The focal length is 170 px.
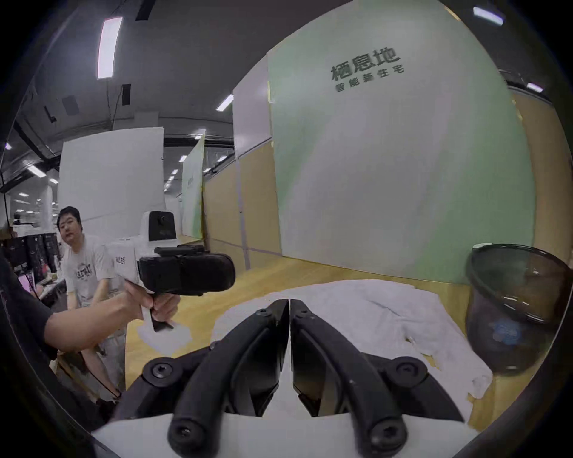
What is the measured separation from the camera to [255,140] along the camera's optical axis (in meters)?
0.970

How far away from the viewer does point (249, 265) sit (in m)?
1.258

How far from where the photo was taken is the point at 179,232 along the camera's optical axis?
2.761m

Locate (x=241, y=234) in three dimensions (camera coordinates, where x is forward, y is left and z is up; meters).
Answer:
(1.261, 0.340, -0.036)

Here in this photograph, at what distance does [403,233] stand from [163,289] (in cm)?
62.4

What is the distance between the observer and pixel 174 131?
4.538 meters

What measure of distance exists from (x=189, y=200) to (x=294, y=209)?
213.4 centimetres

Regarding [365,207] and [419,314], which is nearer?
[419,314]

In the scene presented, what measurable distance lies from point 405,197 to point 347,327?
1.415 feet

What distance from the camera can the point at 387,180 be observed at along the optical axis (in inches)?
19.40

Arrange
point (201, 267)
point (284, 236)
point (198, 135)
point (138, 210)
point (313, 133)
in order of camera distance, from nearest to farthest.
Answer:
point (201, 267) < point (313, 133) < point (284, 236) < point (138, 210) < point (198, 135)

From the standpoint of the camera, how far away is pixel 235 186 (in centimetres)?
123.1

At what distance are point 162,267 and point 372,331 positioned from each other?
394 millimetres

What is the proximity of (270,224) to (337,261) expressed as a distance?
1.471ft

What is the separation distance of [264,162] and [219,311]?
31.39 inches

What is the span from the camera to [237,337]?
6.2 centimetres

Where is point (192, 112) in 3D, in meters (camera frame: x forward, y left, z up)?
(4.409, 3.281, 4.073)

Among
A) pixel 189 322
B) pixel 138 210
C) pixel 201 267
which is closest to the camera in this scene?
pixel 201 267

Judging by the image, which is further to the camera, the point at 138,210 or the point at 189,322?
the point at 138,210

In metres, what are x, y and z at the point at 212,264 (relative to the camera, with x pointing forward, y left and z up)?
(0.142, 0.066, -0.032)

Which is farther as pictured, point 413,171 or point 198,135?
point 198,135

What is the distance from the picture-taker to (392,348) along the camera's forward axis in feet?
0.754

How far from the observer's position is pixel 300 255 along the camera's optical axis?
84.2 centimetres
